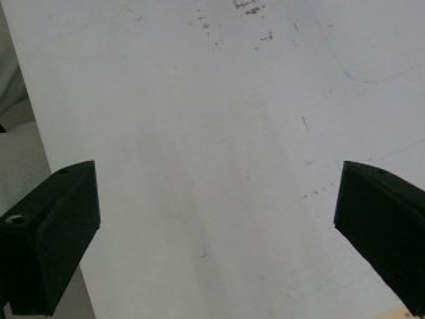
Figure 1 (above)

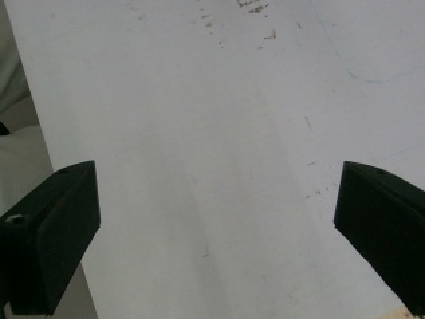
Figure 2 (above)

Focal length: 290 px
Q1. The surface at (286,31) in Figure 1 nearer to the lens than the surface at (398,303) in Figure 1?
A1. no

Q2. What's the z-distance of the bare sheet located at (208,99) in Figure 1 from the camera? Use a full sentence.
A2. From where the picture was taken, the bare sheet located at (208,99) in Figure 1 is about 282mm away.

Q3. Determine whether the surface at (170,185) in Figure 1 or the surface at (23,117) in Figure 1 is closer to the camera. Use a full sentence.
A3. When the surface at (170,185) in Figure 1 and the surface at (23,117) in Figure 1 are compared by distance to the camera, the closer is the surface at (170,185) in Figure 1.

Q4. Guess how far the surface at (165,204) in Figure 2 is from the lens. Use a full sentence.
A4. From where the picture was taken, the surface at (165,204) in Figure 2 is about 254mm away.

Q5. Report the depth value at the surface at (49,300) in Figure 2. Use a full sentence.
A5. The z-distance from the camera to the surface at (49,300) in Figure 2 is 65mm.

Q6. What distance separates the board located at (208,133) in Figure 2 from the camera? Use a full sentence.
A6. The camera is separated from the board located at (208,133) in Figure 2 by 273mm.

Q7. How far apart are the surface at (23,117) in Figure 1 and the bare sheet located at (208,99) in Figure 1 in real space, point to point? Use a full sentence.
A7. In the real scene, the surface at (23,117) in Figure 1 and the bare sheet located at (208,99) in Figure 1 are separated by 792mm, point to point.

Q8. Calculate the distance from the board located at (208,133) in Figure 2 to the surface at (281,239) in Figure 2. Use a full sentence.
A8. From the board located at (208,133) in Figure 2 to the surface at (281,239) in Figure 2 it is 116mm.

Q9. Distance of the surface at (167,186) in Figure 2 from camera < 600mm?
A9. yes

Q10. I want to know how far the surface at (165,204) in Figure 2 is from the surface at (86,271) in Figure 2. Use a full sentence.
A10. The direct distance between the surface at (165,204) in Figure 2 and the surface at (86,271) in Figure 2 works out to 85mm.

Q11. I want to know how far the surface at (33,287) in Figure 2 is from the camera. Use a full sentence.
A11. The range from the camera to the surface at (33,287) in Figure 2 is 63mm.

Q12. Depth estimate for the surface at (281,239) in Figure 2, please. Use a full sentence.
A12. The depth at the surface at (281,239) in Figure 2 is 263mm.

